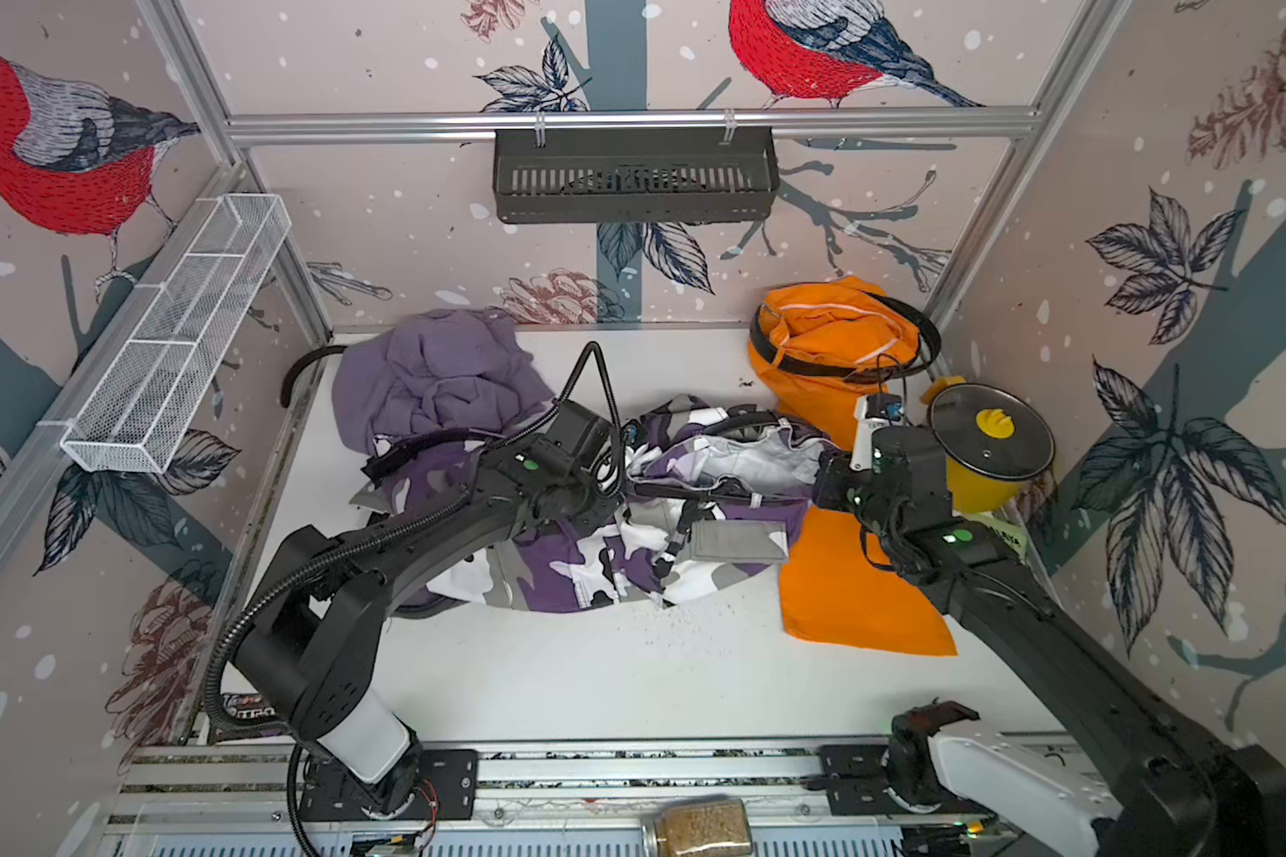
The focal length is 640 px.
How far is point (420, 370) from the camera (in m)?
1.072
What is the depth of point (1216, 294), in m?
0.656
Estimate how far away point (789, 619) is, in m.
0.871
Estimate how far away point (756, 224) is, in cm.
112.2
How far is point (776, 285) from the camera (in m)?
1.172
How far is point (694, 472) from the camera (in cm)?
89.5
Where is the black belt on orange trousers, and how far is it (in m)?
(901, 368), 1.128 m
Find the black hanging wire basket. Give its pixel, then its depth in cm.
(541, 176), 95.8 cm
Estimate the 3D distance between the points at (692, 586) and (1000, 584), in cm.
39.1
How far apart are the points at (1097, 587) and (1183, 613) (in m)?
0.152
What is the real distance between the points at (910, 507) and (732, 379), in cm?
55.2
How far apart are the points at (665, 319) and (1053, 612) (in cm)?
85.1
